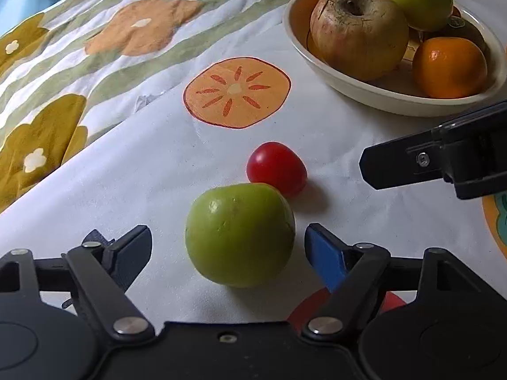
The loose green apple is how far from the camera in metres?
0.135 m.
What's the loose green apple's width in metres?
0.051 m.
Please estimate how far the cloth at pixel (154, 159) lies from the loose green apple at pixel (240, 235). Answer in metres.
0.116 m.
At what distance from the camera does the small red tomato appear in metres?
0.184 m.
